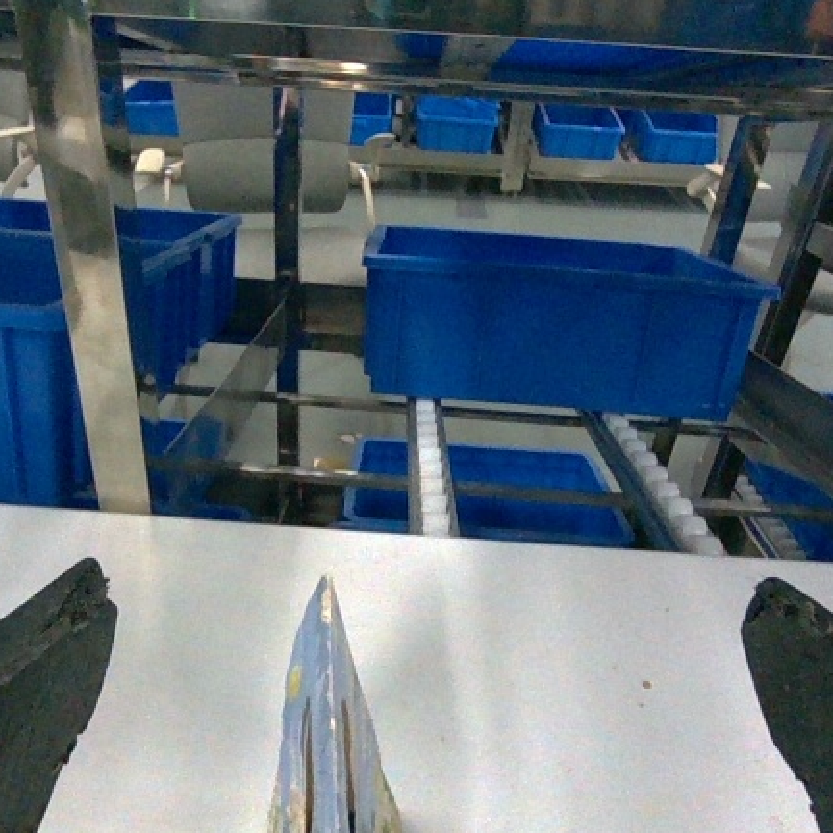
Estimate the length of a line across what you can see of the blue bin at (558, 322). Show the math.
True span ~ 44.1 cm
Opposite edges: (366, 308), (750, 337)
Span in the image = sqrt((750 - 366)**2 + (337 - 308)**2) = 385 px
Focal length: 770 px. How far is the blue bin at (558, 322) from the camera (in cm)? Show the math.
Depth = focal length * true span / span in the image = 770 * 44.1 / 385 = 88.2 cm
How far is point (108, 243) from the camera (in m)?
0.432
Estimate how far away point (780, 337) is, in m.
1.089
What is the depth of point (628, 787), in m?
0.377
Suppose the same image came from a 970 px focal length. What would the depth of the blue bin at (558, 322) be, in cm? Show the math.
Depth = focal length * true span / span in the image = 970 * 44.1 / 385 = 111.1 cm
